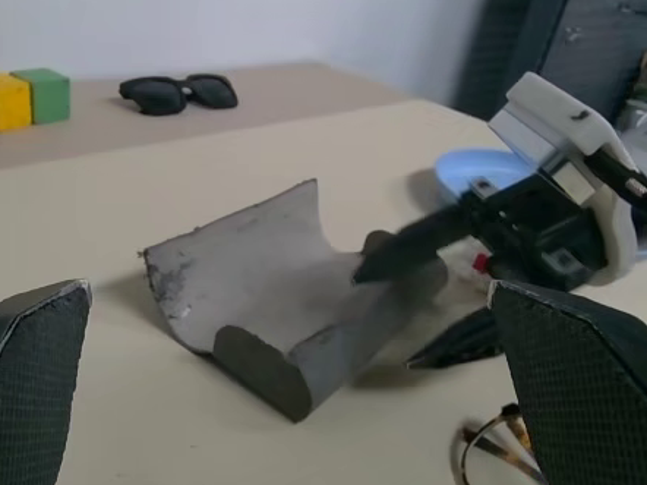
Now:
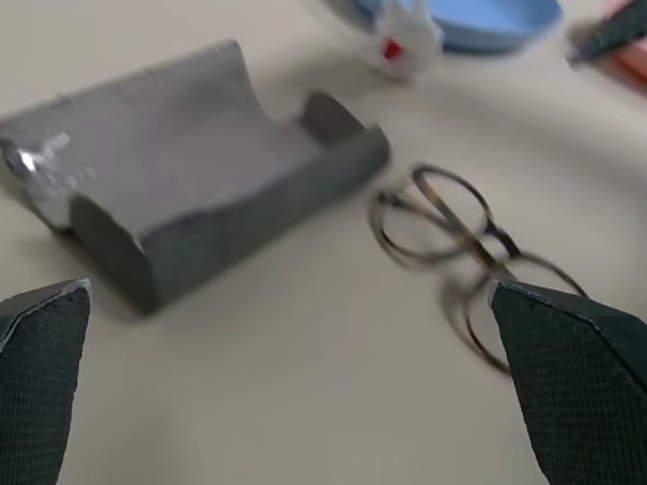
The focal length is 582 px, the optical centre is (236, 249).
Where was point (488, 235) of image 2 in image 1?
out of view
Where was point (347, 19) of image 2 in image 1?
hidden
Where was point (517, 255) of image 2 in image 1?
out of view
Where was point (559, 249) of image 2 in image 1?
out of view
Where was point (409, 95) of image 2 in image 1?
hidden
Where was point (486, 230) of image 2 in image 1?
hidden
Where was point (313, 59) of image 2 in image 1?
hidden
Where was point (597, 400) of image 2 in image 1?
on the gripper
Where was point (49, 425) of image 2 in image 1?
on the gripper
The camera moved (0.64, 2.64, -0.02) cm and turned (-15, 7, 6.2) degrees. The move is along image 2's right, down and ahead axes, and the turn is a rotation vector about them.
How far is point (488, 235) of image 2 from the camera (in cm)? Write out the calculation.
Match in image 1: out of view, so can't triangulate
Depth by eye ≈ 27.4 cm
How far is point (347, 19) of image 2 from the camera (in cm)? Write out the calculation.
Match in image 1: hidden, so can't triangulate
Depth by eye ≈ 45.6 cm
